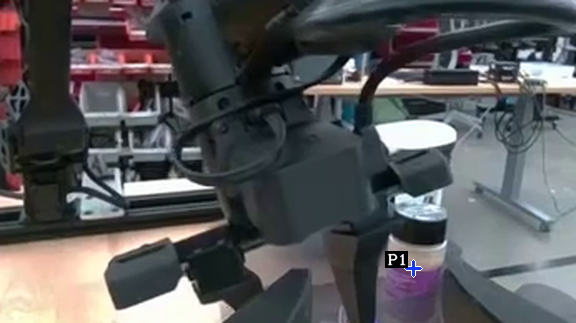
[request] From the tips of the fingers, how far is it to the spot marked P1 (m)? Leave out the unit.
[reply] 0.326
